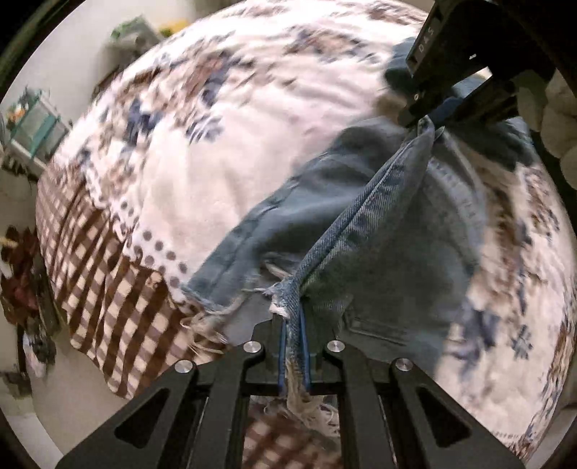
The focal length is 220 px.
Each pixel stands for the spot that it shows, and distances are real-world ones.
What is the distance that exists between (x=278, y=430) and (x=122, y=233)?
0.363m

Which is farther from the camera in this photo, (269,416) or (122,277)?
(122,277)

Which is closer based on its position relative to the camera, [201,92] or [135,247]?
[135,247]

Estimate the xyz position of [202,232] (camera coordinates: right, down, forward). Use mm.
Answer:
(-112, -17, 273)

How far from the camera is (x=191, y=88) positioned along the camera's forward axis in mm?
367

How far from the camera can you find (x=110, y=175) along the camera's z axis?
0.316 m

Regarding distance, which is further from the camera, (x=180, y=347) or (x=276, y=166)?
(x=276, y=166)

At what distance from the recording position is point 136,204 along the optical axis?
0.957ft

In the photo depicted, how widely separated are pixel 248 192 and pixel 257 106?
0.578 feet

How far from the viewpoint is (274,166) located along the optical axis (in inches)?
11.56

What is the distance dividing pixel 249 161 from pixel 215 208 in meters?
0.084

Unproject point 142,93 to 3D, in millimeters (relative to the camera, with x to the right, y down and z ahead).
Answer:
(-393, -406, 388)

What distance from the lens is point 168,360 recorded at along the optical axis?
0.235 metres

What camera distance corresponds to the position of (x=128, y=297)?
253mm

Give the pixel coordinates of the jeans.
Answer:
[379,231]

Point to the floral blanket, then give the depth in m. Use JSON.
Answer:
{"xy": [224, 119], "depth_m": 0.328}

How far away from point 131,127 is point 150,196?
0.238 metres

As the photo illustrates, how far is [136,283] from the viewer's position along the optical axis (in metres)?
0.257

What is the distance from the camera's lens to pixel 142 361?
0.234 metres
